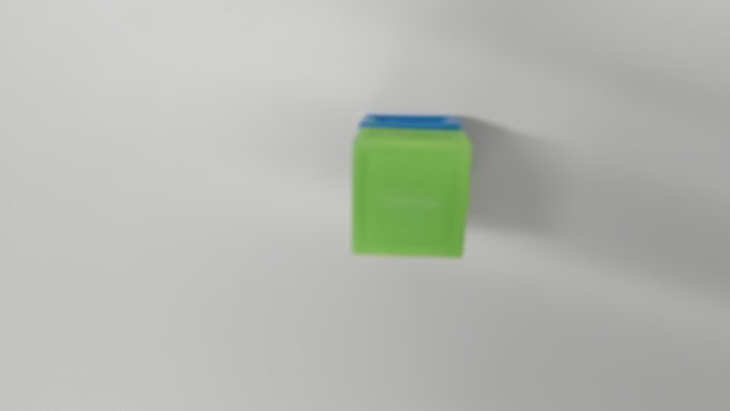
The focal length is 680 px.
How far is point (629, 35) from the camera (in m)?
0.40
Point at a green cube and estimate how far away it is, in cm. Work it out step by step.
Location: (411, 161)
Edges: (354, 183), (469, 187)
Apparent size = sqrt((469 - 354)^2 + (187 - 183)^2) = 115 px
True size: about 5.3 cm
Depth = focal length * true size / apparent size = 680 * 5.3 / 115 = 31.3 cm
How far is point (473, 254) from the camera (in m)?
0.43
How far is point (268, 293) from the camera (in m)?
0.44
